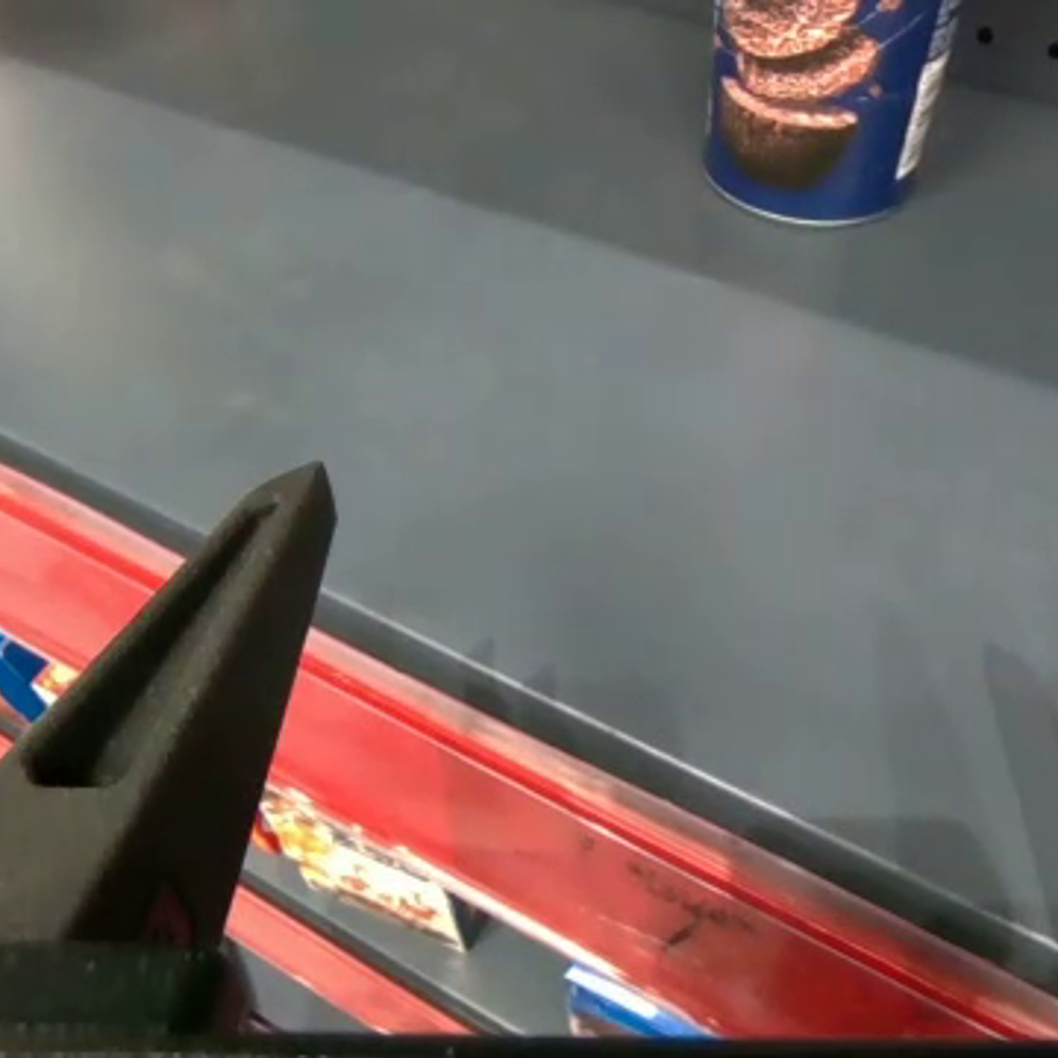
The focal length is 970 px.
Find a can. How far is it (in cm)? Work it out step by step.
Pixel: (830, 63)
Edges: (709, 113), (930, 113)
Size in the image = 930 - 709 = 221 px
Real size ≈ 6.3 cm
Depth = focal length · real size / size in the image = 970 · 6.3 / 221 = 27.7 cm
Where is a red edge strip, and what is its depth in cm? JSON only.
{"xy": [589, 862], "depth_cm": 18.4}
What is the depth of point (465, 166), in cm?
29.4
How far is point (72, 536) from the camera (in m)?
0.20
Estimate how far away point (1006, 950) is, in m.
0.17
